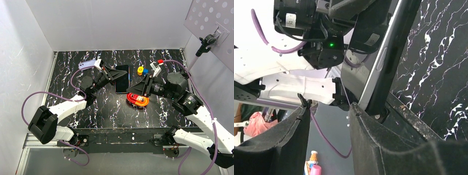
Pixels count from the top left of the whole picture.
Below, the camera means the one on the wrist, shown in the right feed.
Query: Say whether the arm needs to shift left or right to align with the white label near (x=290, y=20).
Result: Left.
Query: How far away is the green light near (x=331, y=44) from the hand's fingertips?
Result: Approximately 174 mm.
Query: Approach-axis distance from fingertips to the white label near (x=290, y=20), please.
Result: Approximately 149 mm.
